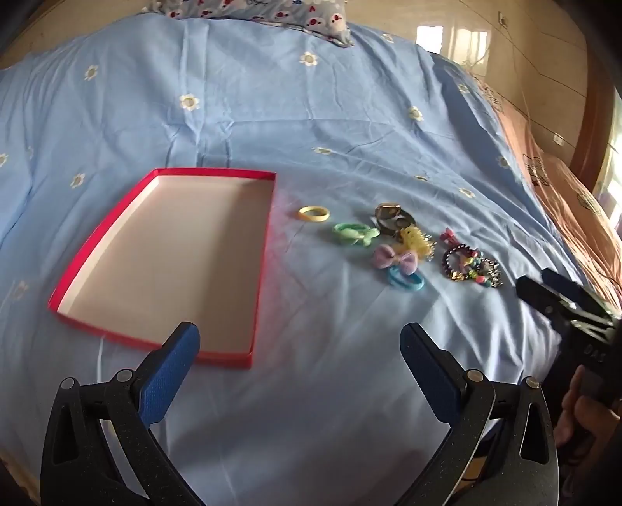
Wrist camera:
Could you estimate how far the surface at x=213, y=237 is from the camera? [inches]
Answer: ~11.9in
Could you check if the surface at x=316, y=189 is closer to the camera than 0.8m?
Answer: yes
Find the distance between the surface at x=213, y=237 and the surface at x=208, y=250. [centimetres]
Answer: ~2.5cm
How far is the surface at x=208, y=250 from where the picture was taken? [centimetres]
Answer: ~28.5cm
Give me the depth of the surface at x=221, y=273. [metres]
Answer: ~0.259m
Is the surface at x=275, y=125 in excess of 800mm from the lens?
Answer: no
